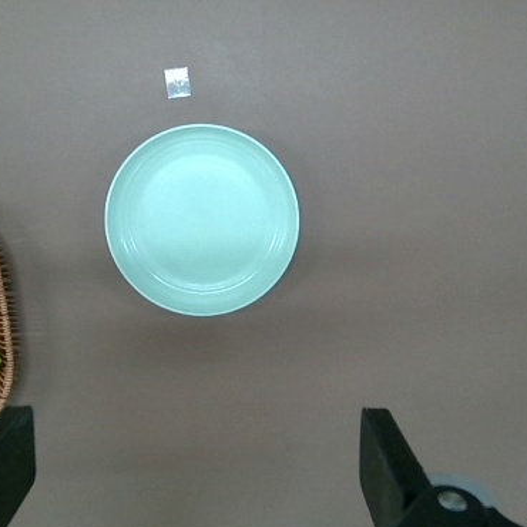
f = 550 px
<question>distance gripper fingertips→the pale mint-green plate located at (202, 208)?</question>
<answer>16.6 inches.</answer>
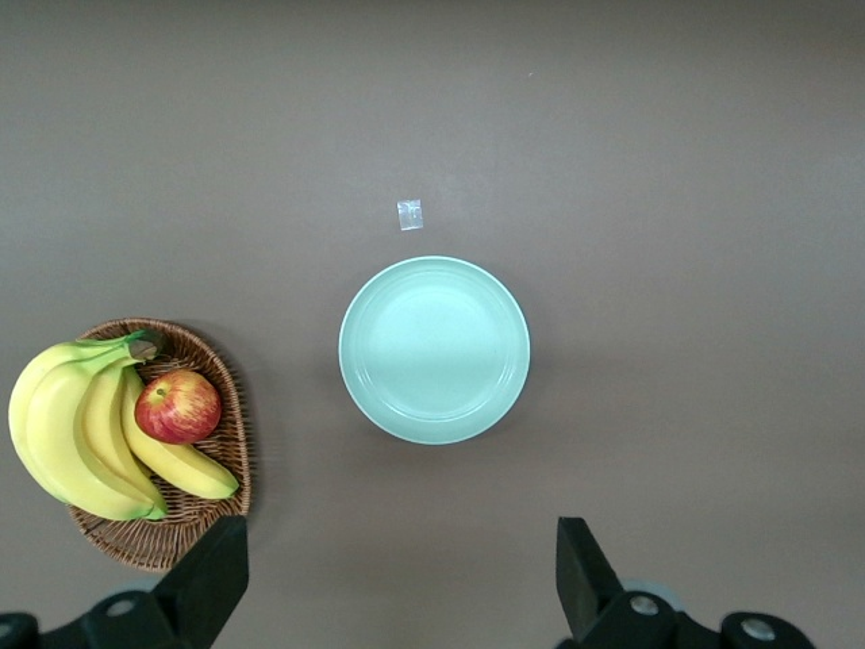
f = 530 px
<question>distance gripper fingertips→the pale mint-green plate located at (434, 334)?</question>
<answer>15.7 inches.</answer>
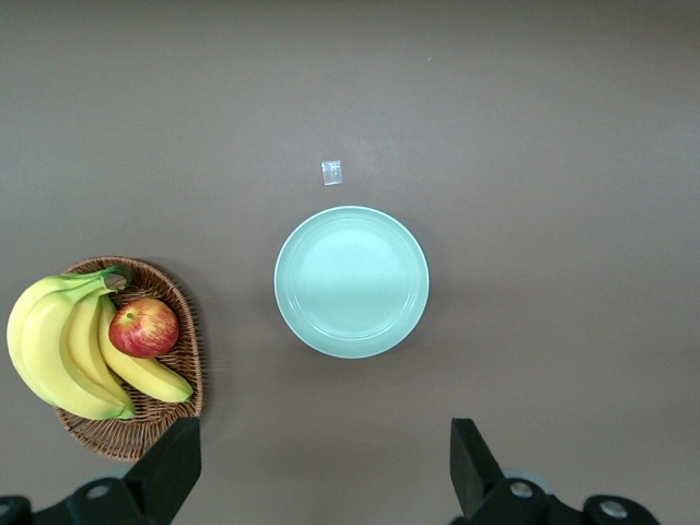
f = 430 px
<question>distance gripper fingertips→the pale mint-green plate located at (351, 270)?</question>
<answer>15.7 inches.</answer>
